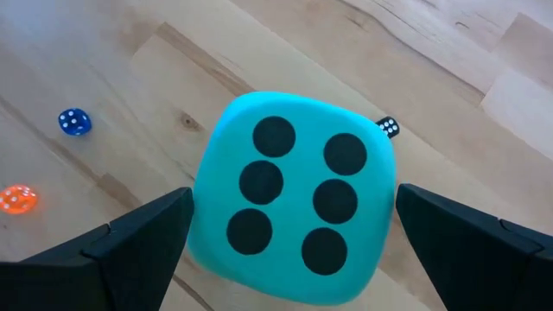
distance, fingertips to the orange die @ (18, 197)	189 mm.
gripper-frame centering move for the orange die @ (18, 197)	Left by 175 mm, then down by 33 mm.
